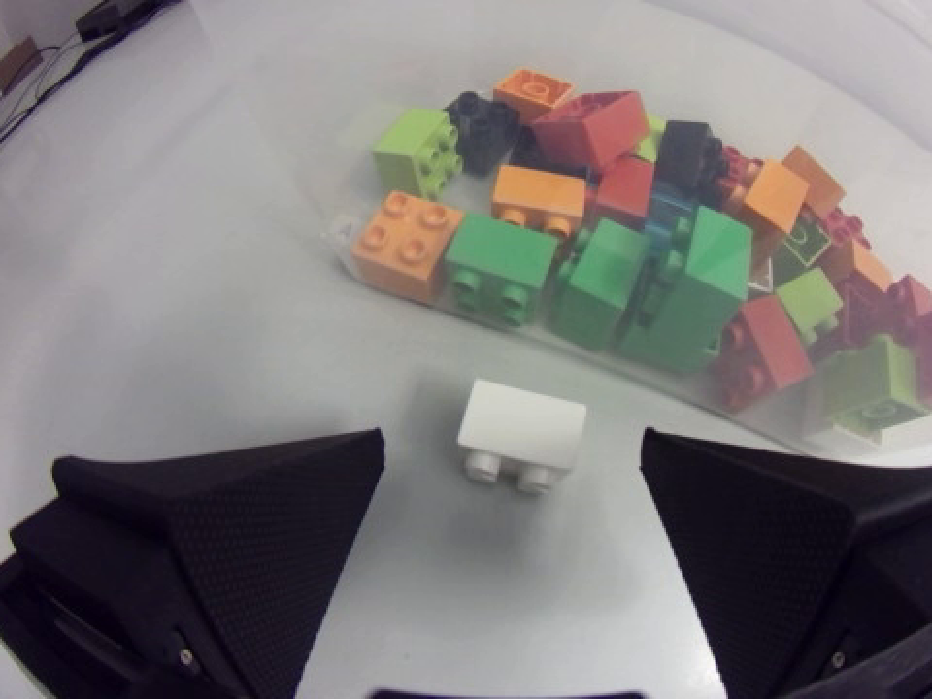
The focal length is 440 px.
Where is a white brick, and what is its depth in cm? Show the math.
Pixel: (521, 428)
Endpoints: (461, 425), (576, 453)
Size in pixels = sqrt((576 - 461)^2 + (453 - 425)^2) = 118 px
Real size ≈ 3.1 cm
Depth = focal length * real size / size in pixels = 440 * 3.1 / 118 = 11.6 cm
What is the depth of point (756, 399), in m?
0.13
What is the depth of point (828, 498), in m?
0.04
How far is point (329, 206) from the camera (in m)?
0.12
